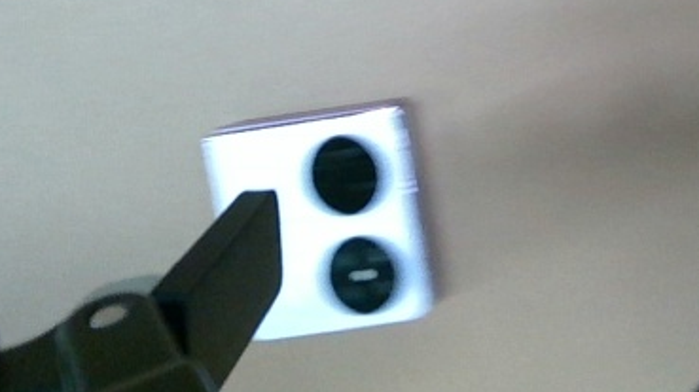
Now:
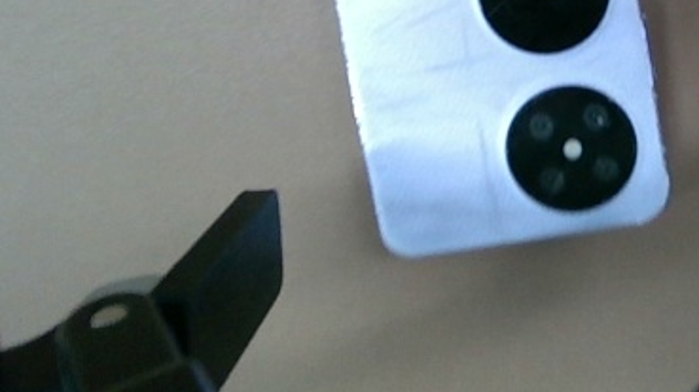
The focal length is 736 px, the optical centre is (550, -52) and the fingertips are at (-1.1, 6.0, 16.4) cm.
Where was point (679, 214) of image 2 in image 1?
[446, 312]
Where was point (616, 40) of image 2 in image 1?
[395, 208]
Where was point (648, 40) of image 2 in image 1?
[420, 206]
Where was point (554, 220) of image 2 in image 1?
[356, 318]
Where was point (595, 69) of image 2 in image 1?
[379, 228]
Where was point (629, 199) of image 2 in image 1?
[405, 305]
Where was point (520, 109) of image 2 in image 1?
[335, 249]
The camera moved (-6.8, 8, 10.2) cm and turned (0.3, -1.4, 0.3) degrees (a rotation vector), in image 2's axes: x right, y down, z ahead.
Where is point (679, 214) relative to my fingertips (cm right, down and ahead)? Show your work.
Same point in image 1: (446, 312)
Lens distortion: small
Without the rotation = (446, 312) rotated by (-0.3, 1.4, -0.3) degrees = (466, 316)
Parallax in x = 466 − 679 = -213 px
Pixels from centre = 466 − 550 = -84 px
Depth = (focal length × move right − pixels from centre × move ahead) ÷ parallax = (736 × (-6.8) − (-84) × 10.2) ÷ (-213) = (-5004.8 − (-856.8)) ÷ (-213) = -4148 ÷ (-213) = 19.5 cm
Right of the camera = (x − centre x) × depth ÷ focal length = (679 − 550) × 19.5 ÷ 736 = 3.4 cm
Down from the camera = (y − centre y) × depth ÷ focal length = (214 − (-52)) × 19.5 ÷ 736 = 7.0 cm
Offset = (right, down, depth) − fingertips = (3.4, 7.0, 19.5) − (-1.1, 6.0, 16.4) = (4.5, 1.0, 3.1) cm
Between the fingers? no
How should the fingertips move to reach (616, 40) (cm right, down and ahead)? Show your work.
Same point in image 1: (395, 208)
Lens distortion: small
Without the rotation = (395, 208) rotated by (-0.3, 1.4, -0.3) degrees = (415, 212)
Parallax in x = 415 − 616 = -201 px
Pixels from centre = 415 − 550 = -135 px
Depth = (focal length × move right − pixels from centre × move ahead) ÷ parallax = (736 × (-6.8) − (-135) × 10.2) ÷ (-201) = (-5004.8 − (-1377)) ÷ (-201) = -3627.8 ÷ (-201) = 18.0 cm
Right of the camera = (x − centre x) × depth ÷ focal length = (616 − 550) × 18.0 ÷ 736 = 1.6 cm
Down from the camera = (y − centre y) × depth ÷ focal length = (40 − (-52)) × 18.0 ÷ 736 = 2.2 cm
Offset = (right, down, depth) − fingertips = (1.6, 2.2, 18.0) − (-1.1, 6.0, 16.4) = (2.7, -3.8, 1.6) cm
Between the fingers? no
